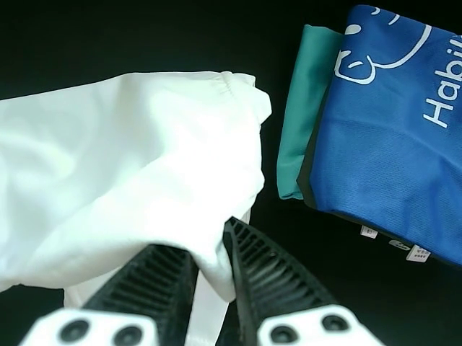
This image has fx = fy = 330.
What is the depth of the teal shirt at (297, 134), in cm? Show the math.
True span ≈ 14.4 cm
Opposite edges: (282, 199), (324, 27)
Span in the image = √((324 - 282)² + (199 - 27)²) = 177 px
Depth = focal length × true span / span in the image = 330 × 14.4 / 177 = 26.8 cm
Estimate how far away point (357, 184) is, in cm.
19.4
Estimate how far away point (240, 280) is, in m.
0.097
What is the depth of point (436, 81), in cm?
22.9
